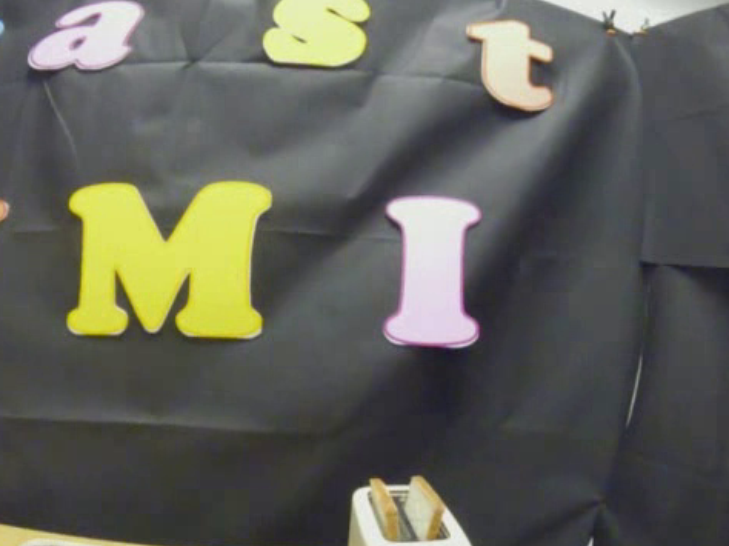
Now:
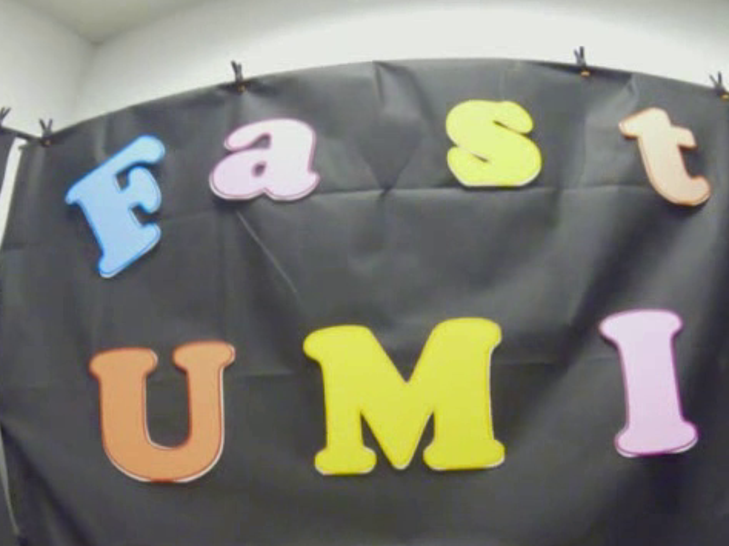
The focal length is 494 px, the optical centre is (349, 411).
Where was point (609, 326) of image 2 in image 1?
[396, 208]
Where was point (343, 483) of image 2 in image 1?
[94, 346]
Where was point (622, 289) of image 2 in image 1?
[420, 176]
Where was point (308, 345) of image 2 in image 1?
[74, 200]
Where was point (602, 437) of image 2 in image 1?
[370, 320]
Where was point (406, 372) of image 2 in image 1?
[166, 231]
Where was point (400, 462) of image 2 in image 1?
[152, 325]
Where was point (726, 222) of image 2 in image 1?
[562, 133]
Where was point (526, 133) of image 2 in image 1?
[359, 22]
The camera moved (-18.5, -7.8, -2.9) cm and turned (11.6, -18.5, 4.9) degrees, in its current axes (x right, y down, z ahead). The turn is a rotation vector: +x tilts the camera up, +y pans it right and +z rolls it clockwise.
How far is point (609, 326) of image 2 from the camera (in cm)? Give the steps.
In image 1: (396, 208)
Lens distortion: too large to triangulate
Depth by eye ≈ 86.2 cm
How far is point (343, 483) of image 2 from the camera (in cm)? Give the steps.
In image 1: (94, 346)
Lens distortion: too large to triangulate
Depth by eye ≈ 95.3 cm
